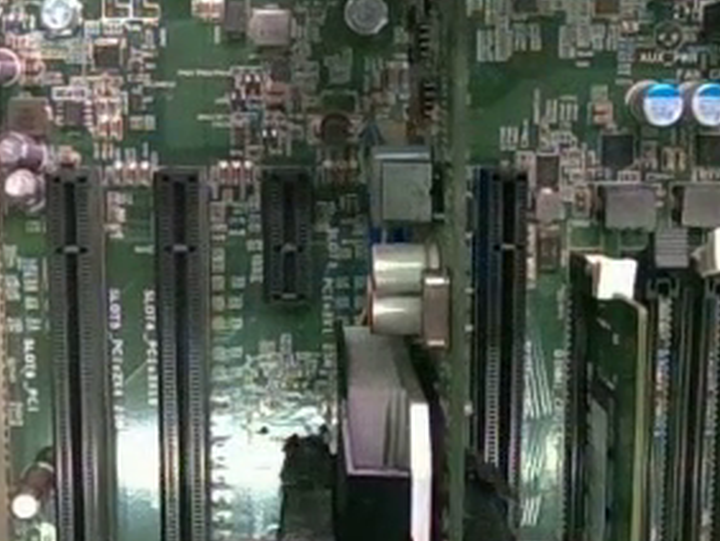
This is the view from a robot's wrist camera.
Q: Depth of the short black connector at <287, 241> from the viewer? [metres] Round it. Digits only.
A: 0.19
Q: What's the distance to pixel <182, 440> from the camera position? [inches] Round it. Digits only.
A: 8
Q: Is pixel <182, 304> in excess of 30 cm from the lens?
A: No
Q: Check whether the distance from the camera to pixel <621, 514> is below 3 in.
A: No
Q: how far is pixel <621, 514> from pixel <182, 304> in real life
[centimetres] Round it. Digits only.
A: 9
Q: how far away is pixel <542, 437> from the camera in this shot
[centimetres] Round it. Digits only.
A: 21
